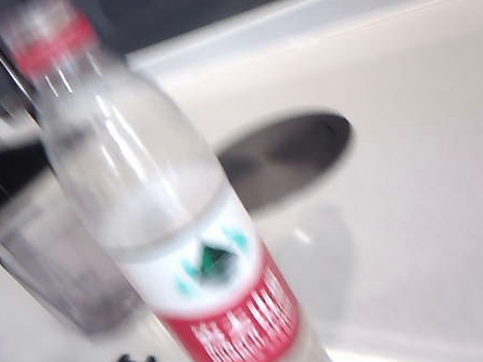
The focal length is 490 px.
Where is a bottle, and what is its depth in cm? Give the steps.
Pixel: (148, 186)
Endpoints: (102, 246), (215, 157)
Size in pixels = √((215 − 102)² + (246 − 157)²) = 144 px
Real size ≈ 6.1 cm
Distance = focal length × real size / size in pixels = 490 × 6.1 / 144 = 20.8 cm
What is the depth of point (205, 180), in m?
0.201
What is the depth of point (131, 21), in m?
0.854
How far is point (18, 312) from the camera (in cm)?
49.1
